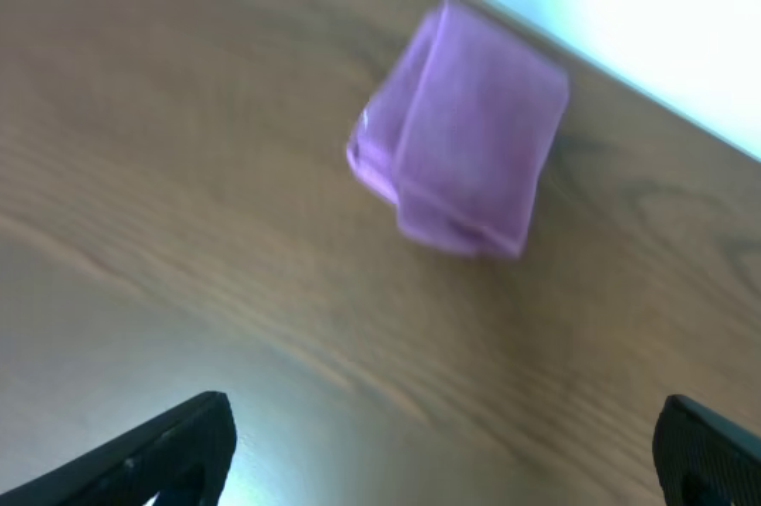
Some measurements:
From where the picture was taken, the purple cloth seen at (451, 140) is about 310 mm away.
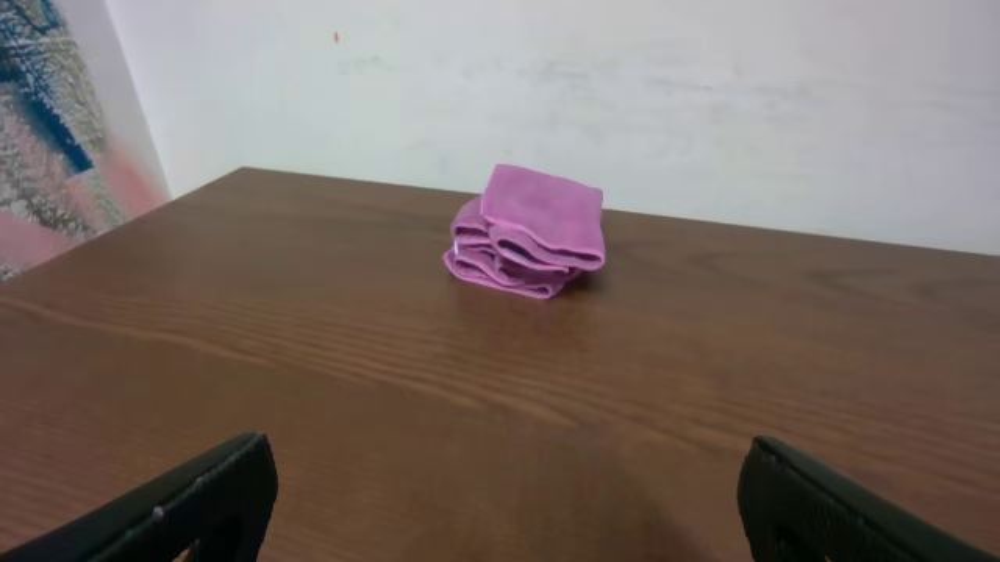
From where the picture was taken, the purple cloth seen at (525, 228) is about 413 mm away.
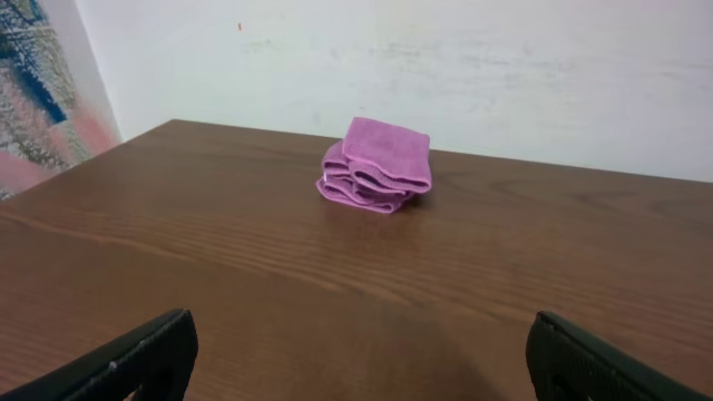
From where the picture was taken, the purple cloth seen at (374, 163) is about 413 mm away.
